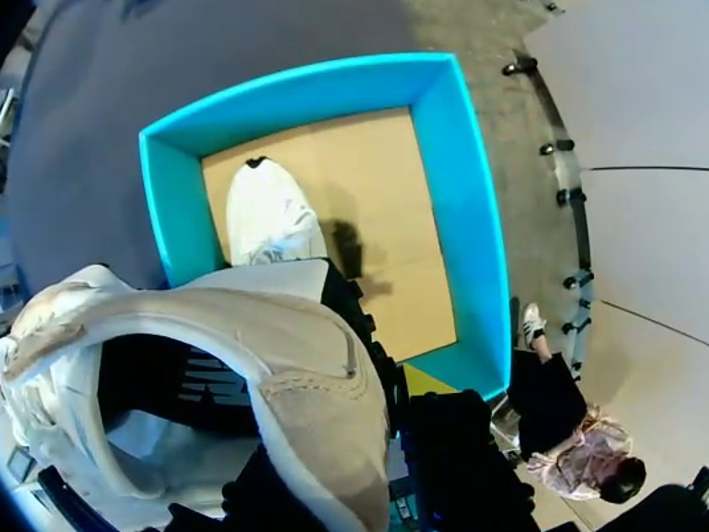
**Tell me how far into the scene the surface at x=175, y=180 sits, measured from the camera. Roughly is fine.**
0.23m

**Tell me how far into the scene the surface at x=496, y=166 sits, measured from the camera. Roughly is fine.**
1.16m

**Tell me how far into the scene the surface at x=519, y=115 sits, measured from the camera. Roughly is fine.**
1.12m

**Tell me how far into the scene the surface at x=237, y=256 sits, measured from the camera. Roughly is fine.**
0.26m

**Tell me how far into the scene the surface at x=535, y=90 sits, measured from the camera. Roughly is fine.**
1.10m

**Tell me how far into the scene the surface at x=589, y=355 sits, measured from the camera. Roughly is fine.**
1.38m

